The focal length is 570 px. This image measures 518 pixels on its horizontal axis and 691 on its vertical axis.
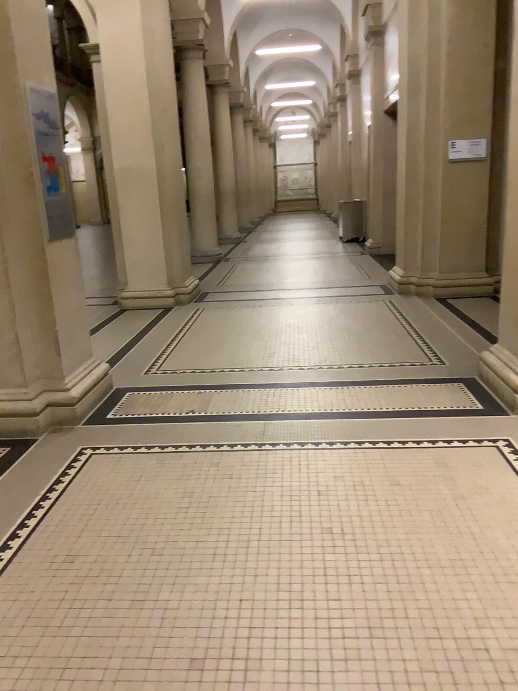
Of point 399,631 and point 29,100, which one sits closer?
point 399,631

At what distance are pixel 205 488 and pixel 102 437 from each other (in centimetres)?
95

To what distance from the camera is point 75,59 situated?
3900 mm

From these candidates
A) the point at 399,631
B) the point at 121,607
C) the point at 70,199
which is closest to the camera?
the point at 399,631

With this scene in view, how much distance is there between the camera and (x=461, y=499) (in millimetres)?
2578

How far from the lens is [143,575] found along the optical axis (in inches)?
86.3

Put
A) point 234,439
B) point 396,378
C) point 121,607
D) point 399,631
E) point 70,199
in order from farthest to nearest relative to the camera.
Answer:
point 396,378
point 70,199
point 234,439
point 121,607
point 399,631

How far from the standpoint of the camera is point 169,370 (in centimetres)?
462

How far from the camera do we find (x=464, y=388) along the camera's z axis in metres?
3.92

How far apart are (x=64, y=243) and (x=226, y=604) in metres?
2.68

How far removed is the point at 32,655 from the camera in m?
1.84

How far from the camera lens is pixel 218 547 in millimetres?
2338

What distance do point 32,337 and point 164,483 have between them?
139 centimetres

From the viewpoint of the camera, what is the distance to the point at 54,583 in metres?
2.17

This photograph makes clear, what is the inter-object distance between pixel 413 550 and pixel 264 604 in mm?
642

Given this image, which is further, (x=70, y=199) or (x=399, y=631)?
(x=70, y=199)

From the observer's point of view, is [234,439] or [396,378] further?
[396,378]

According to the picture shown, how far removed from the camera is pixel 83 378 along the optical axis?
4000 millimetres

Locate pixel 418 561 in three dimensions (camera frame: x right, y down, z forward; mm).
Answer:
(610, 850, 2176)

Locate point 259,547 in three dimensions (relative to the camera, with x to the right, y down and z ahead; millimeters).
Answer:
(5, 852, 2320)

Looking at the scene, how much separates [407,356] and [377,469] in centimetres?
192

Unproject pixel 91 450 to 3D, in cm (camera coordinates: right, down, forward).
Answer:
(-96, 65, 329)

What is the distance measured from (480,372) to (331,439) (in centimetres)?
147
